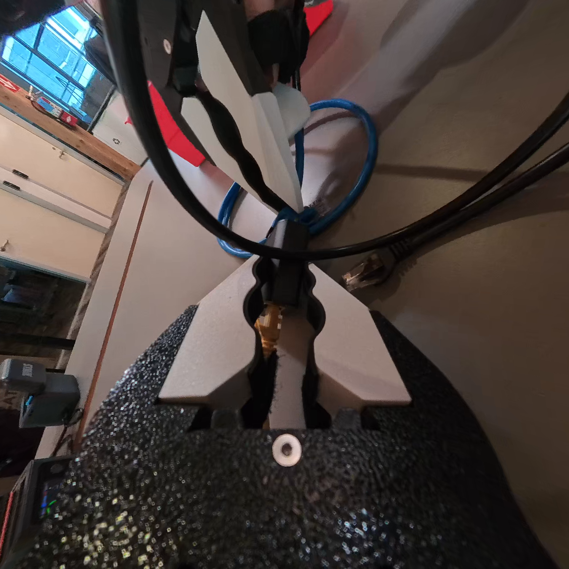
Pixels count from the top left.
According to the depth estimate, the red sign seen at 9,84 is 2.3 meters from the camera.
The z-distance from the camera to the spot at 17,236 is 3.0 meters.
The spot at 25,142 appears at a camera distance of 3.5 meters.
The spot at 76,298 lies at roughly 3.3 meters from the camera.
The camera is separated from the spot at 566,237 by 0.1 meters.
